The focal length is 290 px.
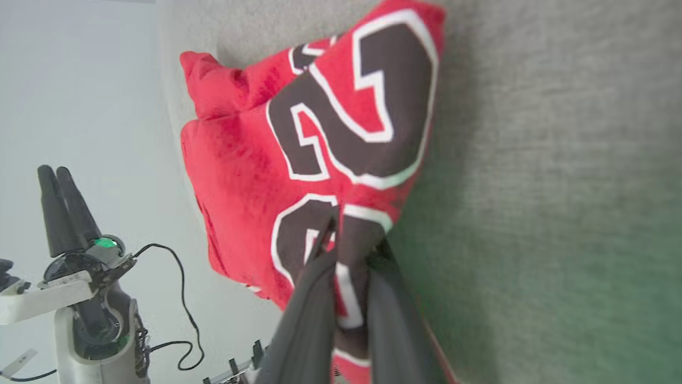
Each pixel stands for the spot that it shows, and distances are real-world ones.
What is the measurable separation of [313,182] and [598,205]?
0.08 meters

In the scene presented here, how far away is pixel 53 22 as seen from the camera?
70.6cm

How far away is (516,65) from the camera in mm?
71

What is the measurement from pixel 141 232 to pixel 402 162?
914mm

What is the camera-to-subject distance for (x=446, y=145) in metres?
0.09

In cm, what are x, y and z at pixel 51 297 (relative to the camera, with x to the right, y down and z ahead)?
(-24.2, 8.8, 23.3)

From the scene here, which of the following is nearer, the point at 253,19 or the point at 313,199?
the point at 313,199

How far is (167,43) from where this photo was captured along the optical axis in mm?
409

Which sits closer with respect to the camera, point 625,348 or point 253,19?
point 625,348

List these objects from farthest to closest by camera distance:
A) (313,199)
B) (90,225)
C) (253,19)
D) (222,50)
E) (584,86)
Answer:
1. (90,225)
2. (222,50)
3. (253,19)
4. (313,199)
5. (584,86)

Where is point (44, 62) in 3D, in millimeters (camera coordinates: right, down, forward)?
(-734, -320, 694)

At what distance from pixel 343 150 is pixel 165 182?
862 mm

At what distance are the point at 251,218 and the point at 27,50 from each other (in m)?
0.96

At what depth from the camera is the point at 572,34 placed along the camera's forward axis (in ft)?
0.20

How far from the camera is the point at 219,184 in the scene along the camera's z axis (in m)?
0.15

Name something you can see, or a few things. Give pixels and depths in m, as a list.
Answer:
- garment (247, 164): 0.140 m

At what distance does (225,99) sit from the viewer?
0.520 feet

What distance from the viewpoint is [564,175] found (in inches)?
2.71
